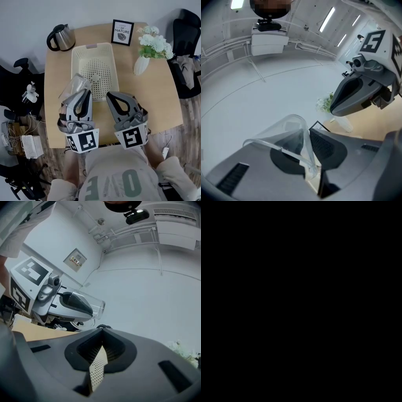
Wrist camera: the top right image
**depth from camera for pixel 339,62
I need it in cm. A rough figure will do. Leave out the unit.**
383

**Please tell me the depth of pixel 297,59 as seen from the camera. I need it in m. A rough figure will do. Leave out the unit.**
1.71

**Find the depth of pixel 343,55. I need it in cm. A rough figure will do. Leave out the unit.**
327

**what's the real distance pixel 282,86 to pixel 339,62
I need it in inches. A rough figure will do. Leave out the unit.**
208

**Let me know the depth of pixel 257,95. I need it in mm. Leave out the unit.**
786

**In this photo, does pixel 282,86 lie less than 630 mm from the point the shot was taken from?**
no

